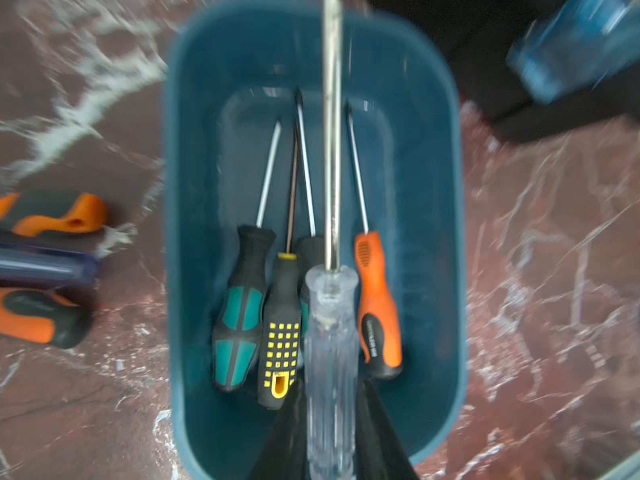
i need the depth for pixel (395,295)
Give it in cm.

Approx. 21.9 cm.

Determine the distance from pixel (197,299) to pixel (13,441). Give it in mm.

Approx. 143 mm.

